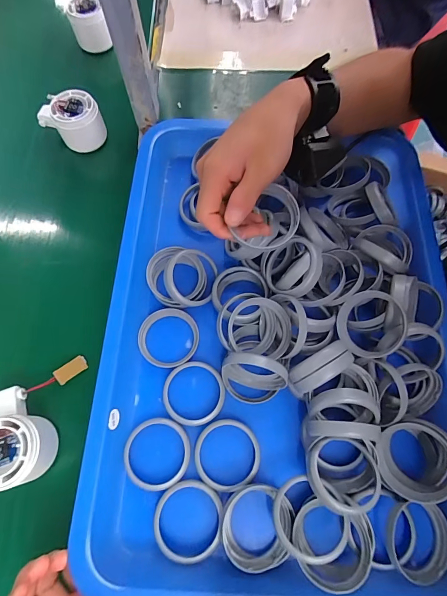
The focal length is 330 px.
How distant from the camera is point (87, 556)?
0.249 m

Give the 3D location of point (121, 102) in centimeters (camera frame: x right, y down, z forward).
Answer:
(-17.9, -34.3, 58.2)

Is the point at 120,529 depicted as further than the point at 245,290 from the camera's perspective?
No

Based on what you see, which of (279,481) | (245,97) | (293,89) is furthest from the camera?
(245,97)

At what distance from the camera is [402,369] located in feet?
0.940

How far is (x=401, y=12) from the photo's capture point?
0.691m

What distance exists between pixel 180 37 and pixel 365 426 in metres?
0.572

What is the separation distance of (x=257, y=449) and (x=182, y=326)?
137 mm

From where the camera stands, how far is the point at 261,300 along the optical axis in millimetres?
310

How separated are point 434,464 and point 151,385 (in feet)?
0.870

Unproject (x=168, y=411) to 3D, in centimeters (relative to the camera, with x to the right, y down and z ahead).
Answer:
(-5.1, 10.5, 30.8)

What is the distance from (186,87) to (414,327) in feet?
1.422

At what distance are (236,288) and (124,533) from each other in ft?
0.801

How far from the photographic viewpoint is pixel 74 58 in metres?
0.538

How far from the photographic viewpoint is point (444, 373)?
1.032 feet

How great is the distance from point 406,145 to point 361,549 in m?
0.416

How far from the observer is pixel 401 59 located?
13.54 inches

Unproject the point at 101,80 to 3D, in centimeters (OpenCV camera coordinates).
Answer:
(-20.4, -36.3, 55.3)

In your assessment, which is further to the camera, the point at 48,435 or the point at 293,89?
the point at 48,435

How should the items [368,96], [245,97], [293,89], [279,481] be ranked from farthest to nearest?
[245,97], [368,96], [279,481], [293,89]

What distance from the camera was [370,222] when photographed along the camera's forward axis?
357 millimetres

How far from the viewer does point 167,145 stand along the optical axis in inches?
15.91
